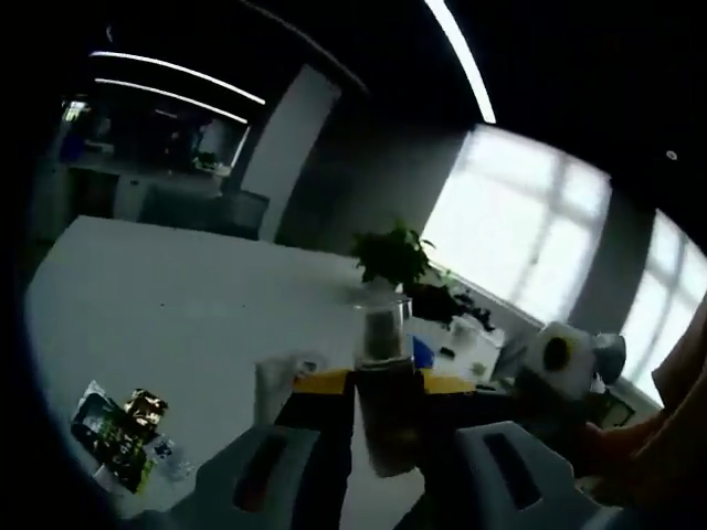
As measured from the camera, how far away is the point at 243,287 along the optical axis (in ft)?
2.085

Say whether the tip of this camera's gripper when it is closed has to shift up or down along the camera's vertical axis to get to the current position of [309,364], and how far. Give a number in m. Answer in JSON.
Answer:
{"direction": "down", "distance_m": 0.061}

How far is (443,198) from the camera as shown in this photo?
2.322 m

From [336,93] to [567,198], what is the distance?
2855mm

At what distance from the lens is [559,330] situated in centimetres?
13.7

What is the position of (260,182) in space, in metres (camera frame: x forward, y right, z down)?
(2.299, -1.328, -1.018)

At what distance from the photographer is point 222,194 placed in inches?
56.88

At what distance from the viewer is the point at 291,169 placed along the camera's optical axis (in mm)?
2497

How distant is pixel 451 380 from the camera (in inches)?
3.72

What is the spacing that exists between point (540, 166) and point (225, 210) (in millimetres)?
2879

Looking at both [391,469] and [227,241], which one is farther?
[227,241]

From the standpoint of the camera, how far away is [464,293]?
5.136 ft

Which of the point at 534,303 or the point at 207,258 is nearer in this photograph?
the point at 207,258

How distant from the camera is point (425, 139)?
2.418 meters

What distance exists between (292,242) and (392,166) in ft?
6.061

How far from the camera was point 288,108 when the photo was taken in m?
2.011

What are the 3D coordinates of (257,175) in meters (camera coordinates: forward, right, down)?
(2.229, -1.333, -1.089)

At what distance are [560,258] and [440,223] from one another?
4.230ft

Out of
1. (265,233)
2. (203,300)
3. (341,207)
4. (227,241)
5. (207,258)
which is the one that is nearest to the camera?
(203,300)

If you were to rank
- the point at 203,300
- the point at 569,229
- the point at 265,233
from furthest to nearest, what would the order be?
the point at 265,233 > the point at 569,229 > the point at 203,300

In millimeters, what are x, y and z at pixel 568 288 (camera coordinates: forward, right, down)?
(1602, 1750, 154)

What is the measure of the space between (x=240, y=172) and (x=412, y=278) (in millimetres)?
2374

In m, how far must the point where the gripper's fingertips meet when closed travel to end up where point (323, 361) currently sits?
0.170

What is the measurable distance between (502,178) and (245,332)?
243.5cm

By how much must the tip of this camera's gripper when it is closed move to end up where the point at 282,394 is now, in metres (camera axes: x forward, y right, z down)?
(0.101, -0.105, 0.090)

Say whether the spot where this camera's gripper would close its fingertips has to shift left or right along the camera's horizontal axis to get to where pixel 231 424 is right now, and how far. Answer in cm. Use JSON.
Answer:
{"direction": "left", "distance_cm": 21.6}
